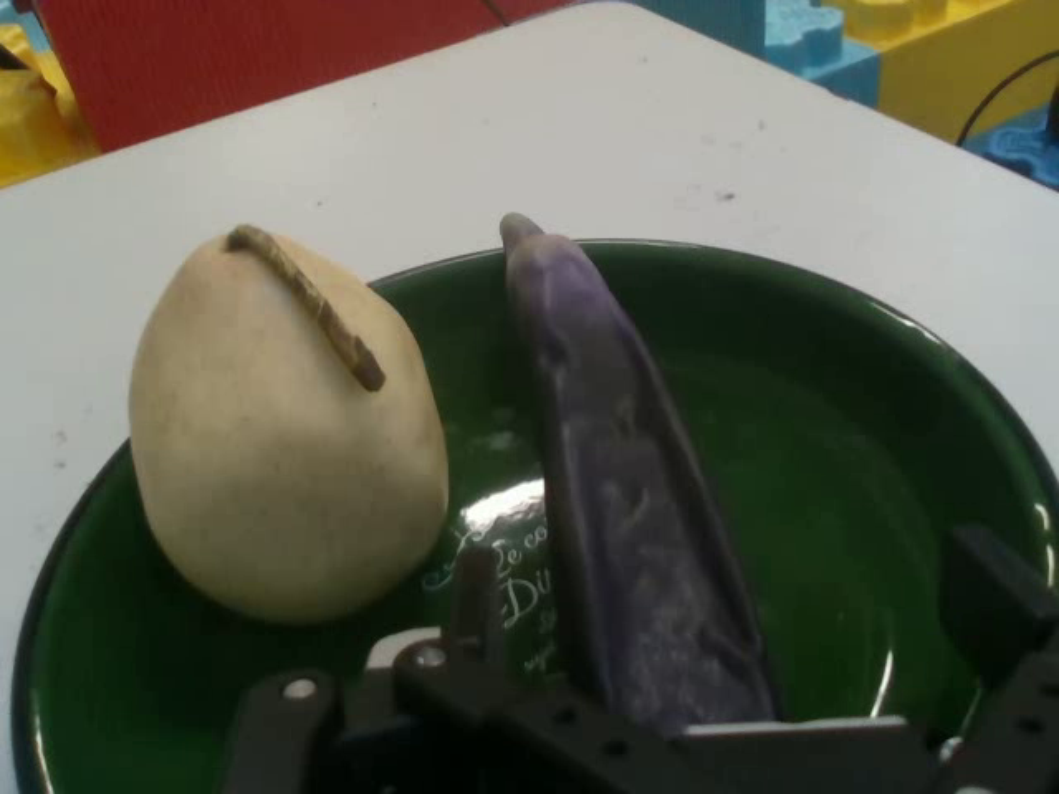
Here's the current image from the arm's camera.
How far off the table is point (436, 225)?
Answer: ~0.0 cm
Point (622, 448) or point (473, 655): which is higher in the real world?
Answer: Point (473, 655)
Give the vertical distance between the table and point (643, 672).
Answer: ~4.1 cm
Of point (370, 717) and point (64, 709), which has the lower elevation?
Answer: Point (64, 709)
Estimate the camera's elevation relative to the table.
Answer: ~19.4 cm
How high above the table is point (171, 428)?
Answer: ~7.0 cm
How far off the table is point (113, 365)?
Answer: ~0.0 cm
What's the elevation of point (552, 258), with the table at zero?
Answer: ~4.7 cm
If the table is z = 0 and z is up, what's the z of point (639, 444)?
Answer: ~4.0 cm
